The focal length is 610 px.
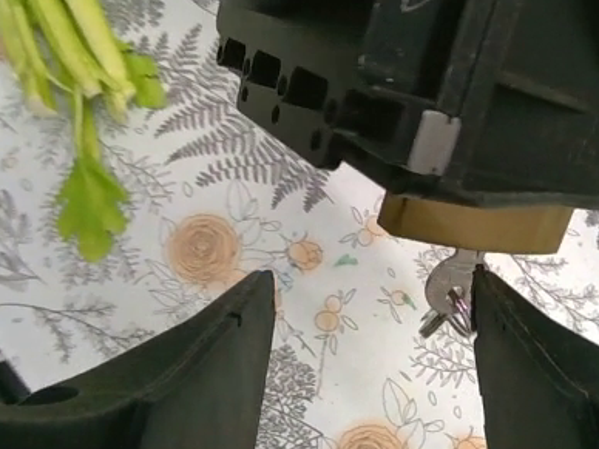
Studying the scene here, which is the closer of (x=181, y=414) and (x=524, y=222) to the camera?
(x=181, y=414)

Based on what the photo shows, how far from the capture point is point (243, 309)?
0.12m

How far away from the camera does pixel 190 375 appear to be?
3.51 inches

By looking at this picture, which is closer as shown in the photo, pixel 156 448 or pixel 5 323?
pixel 156 448

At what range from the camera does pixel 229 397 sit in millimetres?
109

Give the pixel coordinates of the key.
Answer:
(450,290)

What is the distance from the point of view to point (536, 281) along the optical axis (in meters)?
0.34

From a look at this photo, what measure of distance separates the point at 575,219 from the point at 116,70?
0.28 m

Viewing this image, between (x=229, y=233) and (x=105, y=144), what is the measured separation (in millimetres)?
90

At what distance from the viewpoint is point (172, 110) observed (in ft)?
1.21

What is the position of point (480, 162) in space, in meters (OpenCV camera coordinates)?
(0.037, -0.013, 0.120)

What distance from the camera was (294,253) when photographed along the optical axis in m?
0.35

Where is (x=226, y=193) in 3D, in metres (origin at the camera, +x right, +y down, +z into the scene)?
(-0.041, -0.018, 0.356)

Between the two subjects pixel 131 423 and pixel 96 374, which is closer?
pixel 131 423

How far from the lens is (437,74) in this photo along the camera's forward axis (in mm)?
91

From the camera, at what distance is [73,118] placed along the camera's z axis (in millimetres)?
367

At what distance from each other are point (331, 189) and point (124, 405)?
0.29 m

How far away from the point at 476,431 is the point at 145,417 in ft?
0.94
